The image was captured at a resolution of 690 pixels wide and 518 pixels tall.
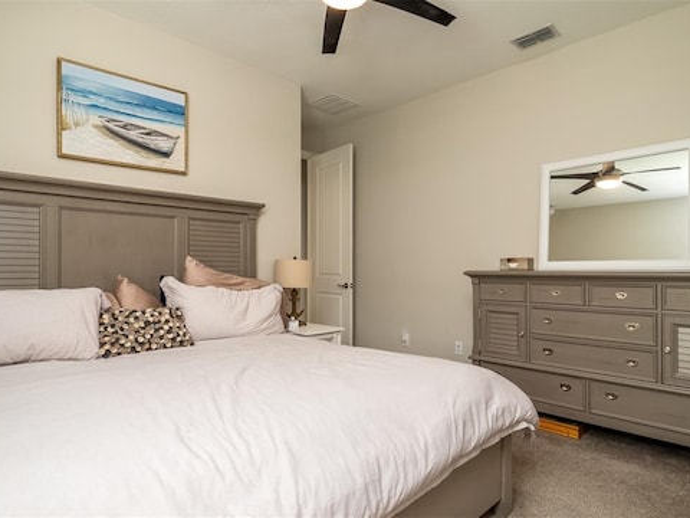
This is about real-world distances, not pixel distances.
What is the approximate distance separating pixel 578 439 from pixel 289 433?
2346mm

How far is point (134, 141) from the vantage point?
2833 millimetres

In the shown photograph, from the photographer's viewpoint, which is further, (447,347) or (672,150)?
(447,347)

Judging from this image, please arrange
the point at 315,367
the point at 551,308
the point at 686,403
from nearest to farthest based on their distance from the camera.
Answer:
the point at 315,367
the point at 686,403
the point at 551,308

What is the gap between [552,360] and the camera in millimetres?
2767

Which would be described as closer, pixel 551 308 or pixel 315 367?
pixel 315 367

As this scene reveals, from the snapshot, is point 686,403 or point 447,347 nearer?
point 686,403

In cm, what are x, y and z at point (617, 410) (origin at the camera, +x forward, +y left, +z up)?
(249, -158, -88)

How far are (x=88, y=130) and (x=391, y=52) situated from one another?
83.6 inches

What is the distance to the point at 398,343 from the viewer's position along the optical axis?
4192 millimetres

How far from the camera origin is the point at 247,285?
286 cm

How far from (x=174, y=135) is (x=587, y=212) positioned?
2896mm

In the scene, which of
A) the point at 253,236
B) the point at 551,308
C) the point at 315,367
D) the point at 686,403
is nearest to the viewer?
the point at 315,367

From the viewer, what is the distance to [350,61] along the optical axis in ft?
11.0

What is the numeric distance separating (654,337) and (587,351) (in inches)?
14.4

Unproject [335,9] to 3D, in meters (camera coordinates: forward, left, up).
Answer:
(2.27, 0.05, 1.31)

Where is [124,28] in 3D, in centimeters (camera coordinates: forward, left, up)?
(280, 141, 148)

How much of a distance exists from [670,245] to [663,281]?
389 millimetres

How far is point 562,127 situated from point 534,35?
0.68 metres

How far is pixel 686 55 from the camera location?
104 inches

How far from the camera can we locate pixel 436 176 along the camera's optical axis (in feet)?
12.9

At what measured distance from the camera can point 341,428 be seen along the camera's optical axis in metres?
1.16

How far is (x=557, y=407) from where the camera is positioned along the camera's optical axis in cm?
273
